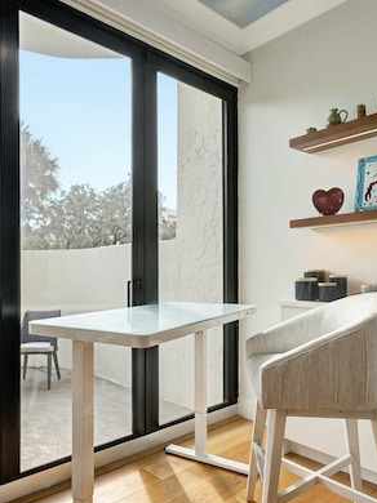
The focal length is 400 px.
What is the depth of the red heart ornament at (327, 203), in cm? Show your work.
Edge pixels: (311, 199), (344, 199)
Real size ≈ 18.8 cm
Size in pixels = 344 - 311 = 33 px
Distance from the camera = focal length * real size / size in pixels = 400 * 18.8 / 33 = 227.9 cm
